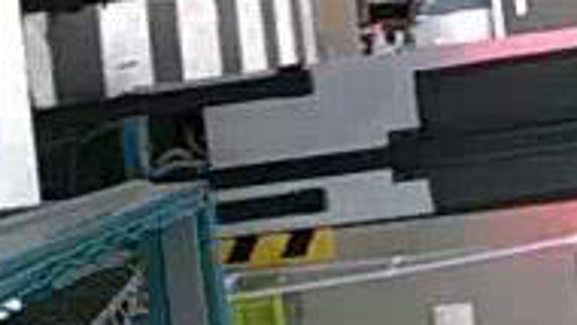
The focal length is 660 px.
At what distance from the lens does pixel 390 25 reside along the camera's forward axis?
755.0cm

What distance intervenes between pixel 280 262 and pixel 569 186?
110.8cm

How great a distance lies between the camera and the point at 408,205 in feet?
7.35

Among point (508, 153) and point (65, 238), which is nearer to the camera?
point (65, 238)

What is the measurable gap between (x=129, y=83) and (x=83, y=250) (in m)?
2.48

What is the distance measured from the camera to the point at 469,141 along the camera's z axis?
4.483 ft

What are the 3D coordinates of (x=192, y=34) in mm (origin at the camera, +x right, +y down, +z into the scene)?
(-478, -662, 3470)

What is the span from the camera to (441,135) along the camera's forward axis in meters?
1.40

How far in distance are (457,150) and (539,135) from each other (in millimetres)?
177

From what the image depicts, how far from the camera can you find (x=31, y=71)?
2.19 m

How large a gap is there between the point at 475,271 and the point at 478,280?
0.103ft

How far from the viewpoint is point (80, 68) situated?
8.048 feet

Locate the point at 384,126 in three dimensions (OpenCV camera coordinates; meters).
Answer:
(0.334, -0.126, 2.260)

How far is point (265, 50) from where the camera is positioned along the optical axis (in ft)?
15.74

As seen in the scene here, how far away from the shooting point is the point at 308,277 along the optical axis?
231.0 cm

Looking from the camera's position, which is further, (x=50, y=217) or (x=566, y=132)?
(x=566, y=132)

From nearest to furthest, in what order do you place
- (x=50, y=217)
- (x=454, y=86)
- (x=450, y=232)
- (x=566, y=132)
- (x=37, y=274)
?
(x=37, y=274) → (x=50, y=217) → (x=566, y=132) → (x=454, y=86) → (x=450, y=232)

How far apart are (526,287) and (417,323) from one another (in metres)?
0.38

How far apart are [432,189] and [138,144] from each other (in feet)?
4.24

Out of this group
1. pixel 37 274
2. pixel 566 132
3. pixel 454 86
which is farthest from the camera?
pixel 454 86

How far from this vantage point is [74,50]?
95.36 inches

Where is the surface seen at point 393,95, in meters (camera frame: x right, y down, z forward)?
(0.365, -0.231, 2.249)

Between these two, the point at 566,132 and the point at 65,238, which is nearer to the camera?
the point at 65,238
